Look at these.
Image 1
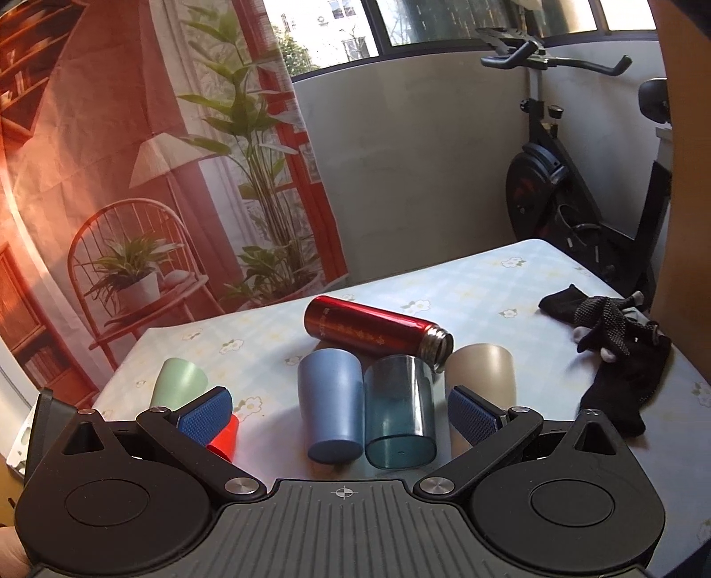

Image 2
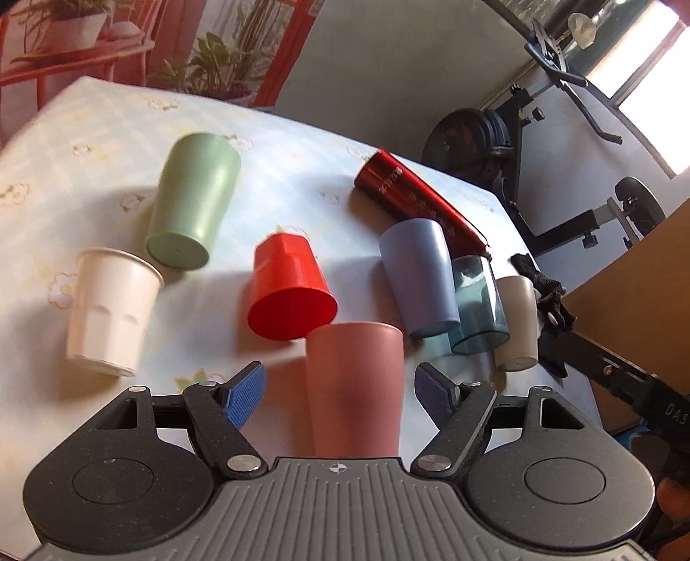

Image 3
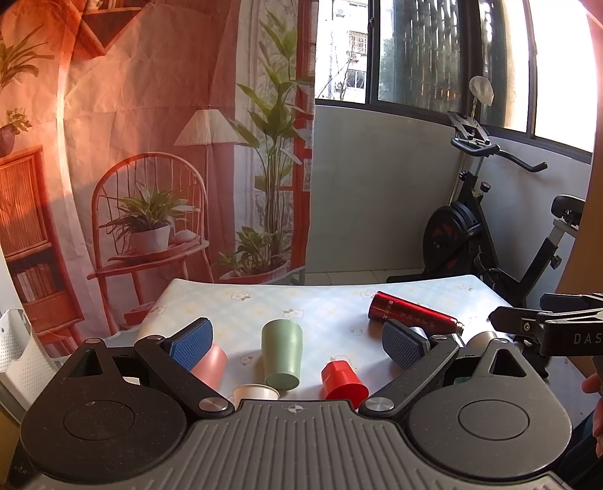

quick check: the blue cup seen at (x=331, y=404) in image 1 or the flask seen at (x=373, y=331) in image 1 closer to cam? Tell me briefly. I'd say the blue cup.
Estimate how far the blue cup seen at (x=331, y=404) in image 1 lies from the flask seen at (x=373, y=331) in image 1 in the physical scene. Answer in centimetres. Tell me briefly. About 11.0 cm apart.
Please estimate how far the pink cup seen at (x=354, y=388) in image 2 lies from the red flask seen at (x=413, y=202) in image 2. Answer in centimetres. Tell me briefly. It's about 26.5 cm.
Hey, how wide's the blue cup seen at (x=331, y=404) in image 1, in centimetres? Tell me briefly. About 6.1 cm.
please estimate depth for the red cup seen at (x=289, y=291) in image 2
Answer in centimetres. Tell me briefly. Somewhere near 20.3 cm.
